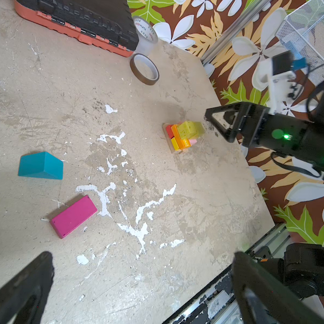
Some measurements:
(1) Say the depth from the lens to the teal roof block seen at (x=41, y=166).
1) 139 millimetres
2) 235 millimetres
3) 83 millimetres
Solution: 2
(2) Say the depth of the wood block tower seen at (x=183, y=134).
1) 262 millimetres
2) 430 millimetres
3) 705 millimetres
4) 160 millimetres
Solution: 2
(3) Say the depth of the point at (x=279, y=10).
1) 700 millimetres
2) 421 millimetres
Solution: 1
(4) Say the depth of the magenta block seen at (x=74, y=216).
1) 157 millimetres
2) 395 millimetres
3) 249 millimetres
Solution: 3
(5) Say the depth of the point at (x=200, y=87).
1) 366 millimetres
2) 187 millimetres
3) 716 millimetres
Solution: 3
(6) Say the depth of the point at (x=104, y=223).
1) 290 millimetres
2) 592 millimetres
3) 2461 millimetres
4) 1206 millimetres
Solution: 1
